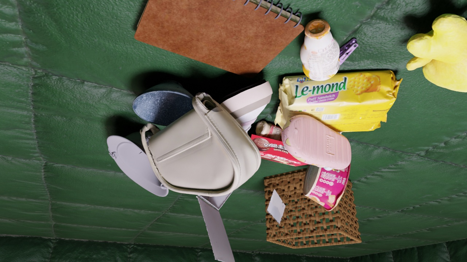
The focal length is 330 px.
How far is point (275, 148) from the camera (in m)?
0.834
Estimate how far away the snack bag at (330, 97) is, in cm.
69.2
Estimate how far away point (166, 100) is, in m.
0.649
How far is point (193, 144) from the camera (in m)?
0.592
